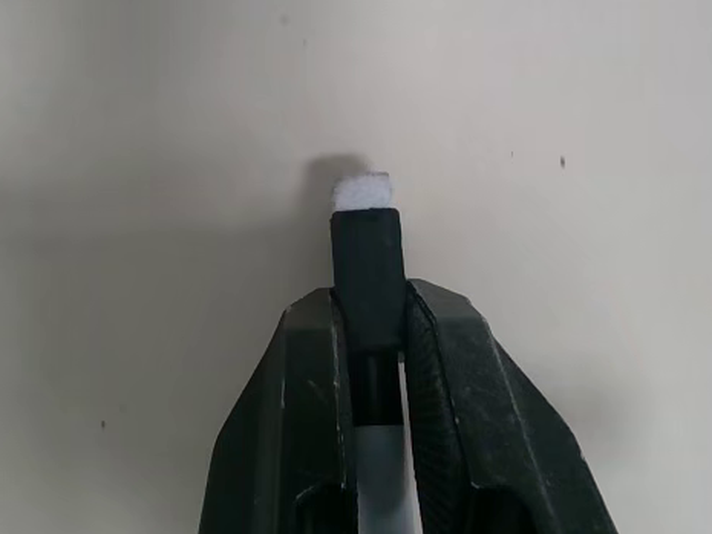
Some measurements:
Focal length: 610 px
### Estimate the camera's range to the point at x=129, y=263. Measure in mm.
about 101 millimeters

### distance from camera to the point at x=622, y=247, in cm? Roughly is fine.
about 11 centimeters

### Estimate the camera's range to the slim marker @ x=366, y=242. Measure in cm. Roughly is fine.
about 9 centimeters

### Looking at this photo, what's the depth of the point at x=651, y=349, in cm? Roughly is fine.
about 11 centimeters

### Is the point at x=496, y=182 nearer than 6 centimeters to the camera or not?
no

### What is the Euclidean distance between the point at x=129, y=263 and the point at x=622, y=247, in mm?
about 86 millimeters

